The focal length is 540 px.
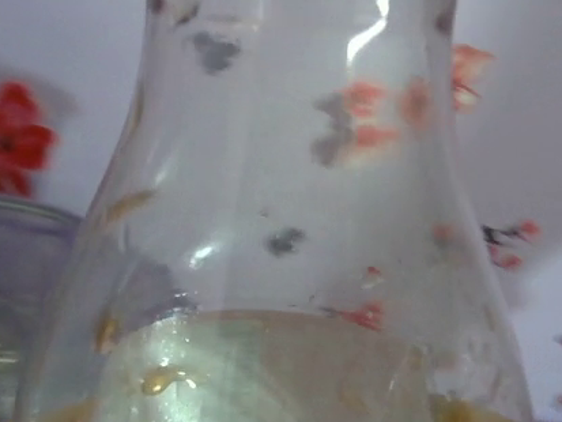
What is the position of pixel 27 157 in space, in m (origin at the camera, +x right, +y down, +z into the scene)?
(-0.213, -0.045, 0.440)

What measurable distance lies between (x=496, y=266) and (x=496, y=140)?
6.64 inches

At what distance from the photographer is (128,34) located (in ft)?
1.259

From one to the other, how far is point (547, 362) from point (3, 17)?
745 millimetres

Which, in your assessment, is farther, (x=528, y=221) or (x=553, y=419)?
(x=553, y=419)

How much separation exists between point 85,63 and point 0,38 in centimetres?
5.9

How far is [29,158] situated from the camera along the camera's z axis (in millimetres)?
440

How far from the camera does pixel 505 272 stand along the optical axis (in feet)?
1.967

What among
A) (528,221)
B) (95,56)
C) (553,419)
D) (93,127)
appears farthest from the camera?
(553,419)

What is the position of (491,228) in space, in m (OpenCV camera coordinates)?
(0.214, 0.017, 0.552)

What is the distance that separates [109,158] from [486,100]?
0.321m

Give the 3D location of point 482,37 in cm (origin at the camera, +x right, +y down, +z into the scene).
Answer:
(15.4, -13.3, 41.7)

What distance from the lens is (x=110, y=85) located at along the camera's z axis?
16.03 inches

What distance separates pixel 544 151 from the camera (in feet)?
1.626

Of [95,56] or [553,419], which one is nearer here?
[95,56]

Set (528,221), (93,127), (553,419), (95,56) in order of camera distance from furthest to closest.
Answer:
(553,419), (528,221), (93,127), (95,56)

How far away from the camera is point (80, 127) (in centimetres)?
42.7

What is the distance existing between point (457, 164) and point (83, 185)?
33.8cm

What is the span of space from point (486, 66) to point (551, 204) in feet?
0.611

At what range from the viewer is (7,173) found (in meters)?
0.447

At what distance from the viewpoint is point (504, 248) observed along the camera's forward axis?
1.881 ft

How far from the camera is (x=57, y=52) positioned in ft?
1.264
